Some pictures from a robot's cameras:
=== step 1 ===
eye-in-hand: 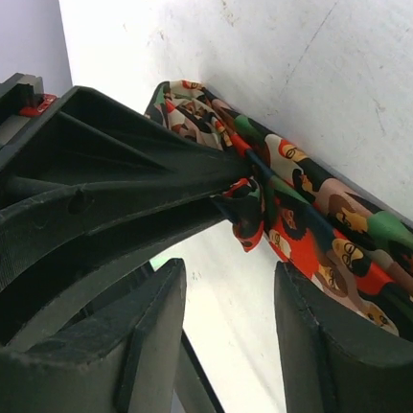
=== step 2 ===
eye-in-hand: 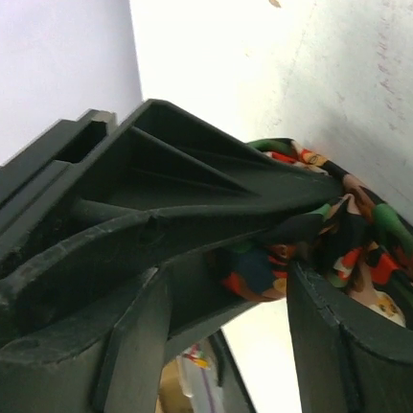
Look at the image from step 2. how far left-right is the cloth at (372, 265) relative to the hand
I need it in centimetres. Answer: It comes to 4.9 cm right.
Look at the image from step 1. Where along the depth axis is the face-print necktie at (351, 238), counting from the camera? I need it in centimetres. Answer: I'd say 14.3 cm.
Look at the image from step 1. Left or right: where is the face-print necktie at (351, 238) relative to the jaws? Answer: For the face-print necktie at (351, 238), it's right.
